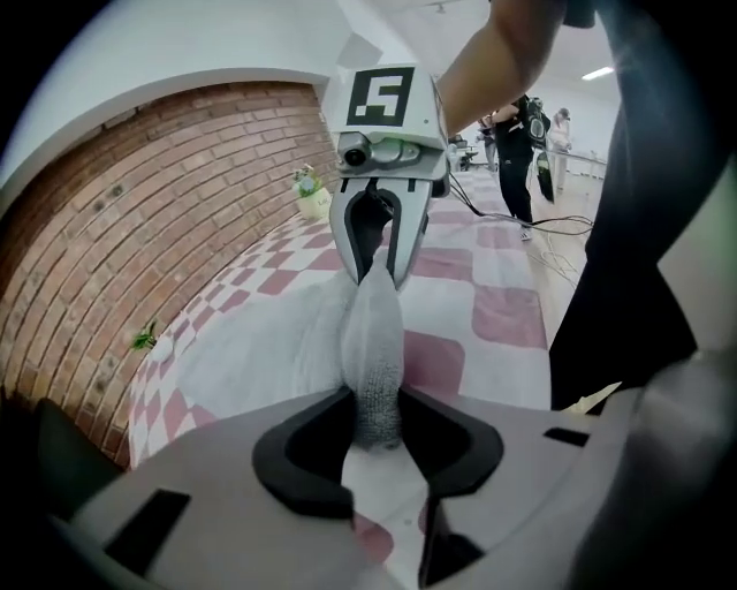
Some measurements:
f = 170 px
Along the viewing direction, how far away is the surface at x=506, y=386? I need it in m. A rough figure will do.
0.09
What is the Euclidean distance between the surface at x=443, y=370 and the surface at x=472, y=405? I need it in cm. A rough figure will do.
4
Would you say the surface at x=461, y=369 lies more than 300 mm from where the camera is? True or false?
false
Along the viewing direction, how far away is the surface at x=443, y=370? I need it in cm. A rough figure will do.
12
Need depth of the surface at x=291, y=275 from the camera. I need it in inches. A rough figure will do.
11
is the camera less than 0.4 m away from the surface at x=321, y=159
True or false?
false
